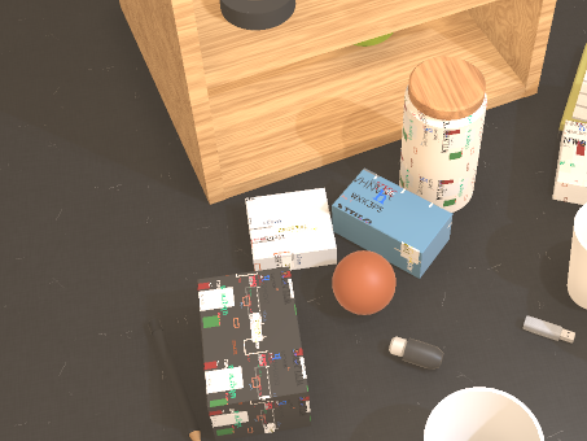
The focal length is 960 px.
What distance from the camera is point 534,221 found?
919 millimetres

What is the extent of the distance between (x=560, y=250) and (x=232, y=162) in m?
0.331

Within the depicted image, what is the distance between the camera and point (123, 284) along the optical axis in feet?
2.951

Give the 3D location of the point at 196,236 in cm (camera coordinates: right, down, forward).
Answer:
(-9.2, 1.5, 92.8)

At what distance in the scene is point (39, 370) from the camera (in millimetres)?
851

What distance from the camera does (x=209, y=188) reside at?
93.2 centimetres

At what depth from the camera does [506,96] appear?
100.5 centimetres

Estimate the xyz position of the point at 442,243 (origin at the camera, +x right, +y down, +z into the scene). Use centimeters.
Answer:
(14.0, 2.1, 89.6)

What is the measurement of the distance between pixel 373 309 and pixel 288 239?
0.108 m

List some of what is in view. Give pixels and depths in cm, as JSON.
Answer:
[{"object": "box", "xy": [290, 230], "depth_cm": 89.4}]

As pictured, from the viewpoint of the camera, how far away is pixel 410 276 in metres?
0.888

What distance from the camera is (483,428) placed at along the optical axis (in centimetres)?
76.4

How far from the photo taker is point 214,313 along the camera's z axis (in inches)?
31.56
